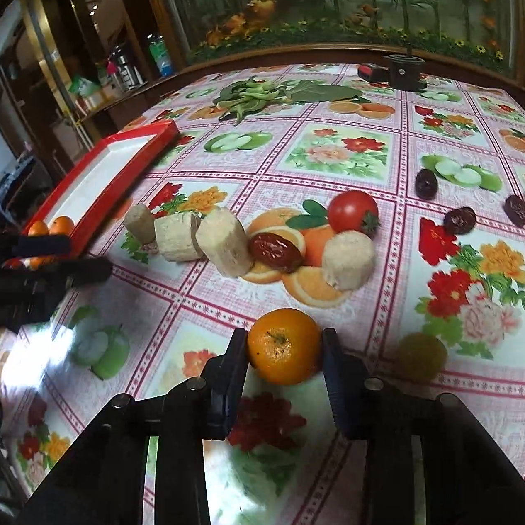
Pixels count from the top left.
The orange near 284,338 is approximately 3.2cm in width.
The orange near 284,338 lies at a distance from the tray near 105,173 of about 38.8cm.
The orange near 284,338 appears at a camera distance of 10.1cm.
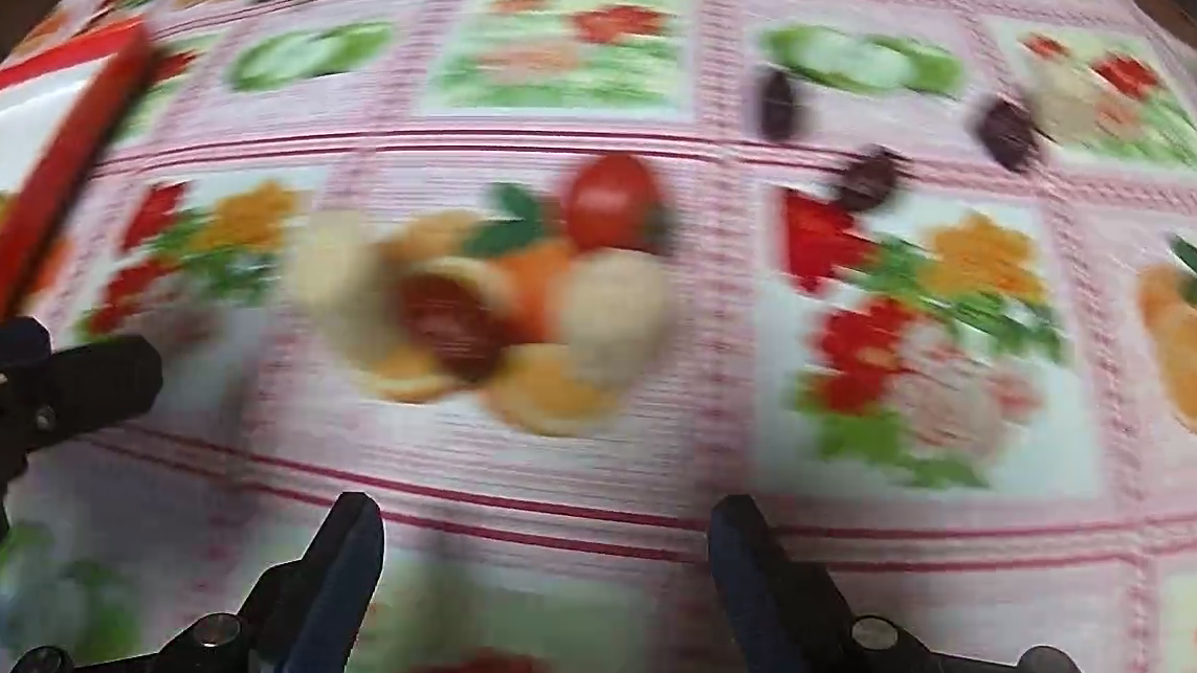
The tomato near 610,204 is approximately 2.6cm in width.
The tomato near 610,204 lies at a distance from the red-rimmed white tray near 22,133 of about 38.0cm.
The red-rimmed white tray near 22,133 appears at a camera distance of 29.3cm.
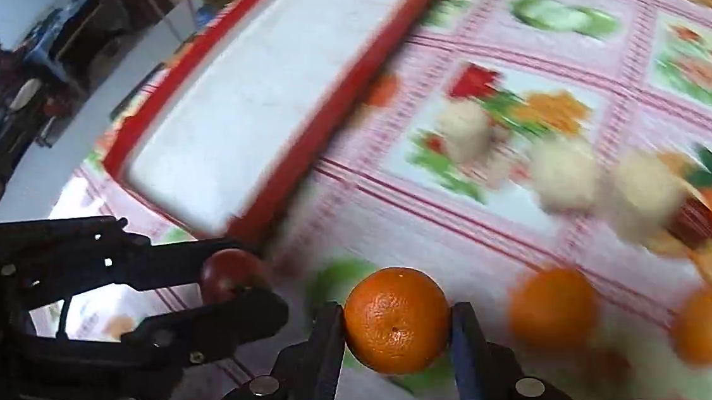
The tomato near 230,269 lies at a distance from the orange near 395,311 of about 6.5cm.
The orange near 395,311 appears at a camera distance of 10.7cm.
